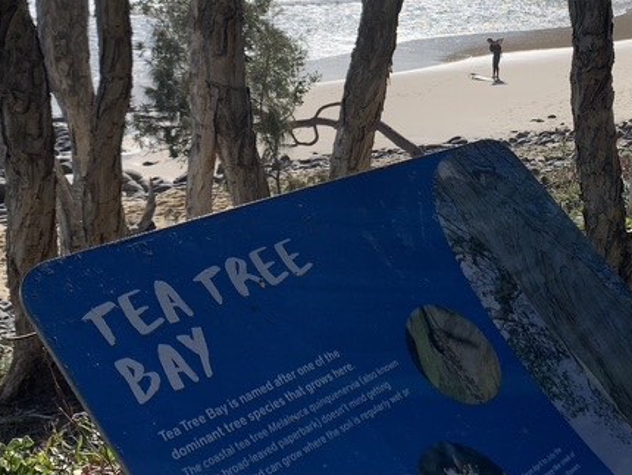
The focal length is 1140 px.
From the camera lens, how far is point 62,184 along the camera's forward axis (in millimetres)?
6065

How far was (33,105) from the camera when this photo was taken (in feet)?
15.8

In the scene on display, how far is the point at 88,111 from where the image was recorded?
614 centimetres

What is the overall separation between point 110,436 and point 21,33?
131 inches

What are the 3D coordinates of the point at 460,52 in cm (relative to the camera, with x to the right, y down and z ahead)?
(316, -405, 2458)

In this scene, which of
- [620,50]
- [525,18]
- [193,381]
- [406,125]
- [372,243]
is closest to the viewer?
[193,381]

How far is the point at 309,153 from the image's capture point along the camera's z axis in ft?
52.6

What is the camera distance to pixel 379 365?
1594 millimetres

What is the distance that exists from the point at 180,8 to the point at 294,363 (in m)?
11.4

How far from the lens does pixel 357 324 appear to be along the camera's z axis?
5.36 feet

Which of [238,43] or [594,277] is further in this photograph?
[238,43]

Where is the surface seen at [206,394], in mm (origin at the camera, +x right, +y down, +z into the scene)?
(-132, 193, 1479)

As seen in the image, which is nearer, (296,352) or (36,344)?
(296,352)

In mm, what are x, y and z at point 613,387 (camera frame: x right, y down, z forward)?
(480, 243, 1824)

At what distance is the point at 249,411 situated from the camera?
1482 mm

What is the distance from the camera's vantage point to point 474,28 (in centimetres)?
2850

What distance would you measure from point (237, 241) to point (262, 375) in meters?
0.23

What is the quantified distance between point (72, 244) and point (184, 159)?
8.43 m

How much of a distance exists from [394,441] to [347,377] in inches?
4.3

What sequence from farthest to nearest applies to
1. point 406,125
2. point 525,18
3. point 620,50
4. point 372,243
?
1. point 525,18
2. point 620,50
3. point 406,125
4. point 372,243

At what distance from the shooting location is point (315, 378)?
5.08 ft

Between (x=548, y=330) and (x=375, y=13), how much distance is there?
12.0 feet

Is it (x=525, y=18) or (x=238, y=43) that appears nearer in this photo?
(x=238, y=43)
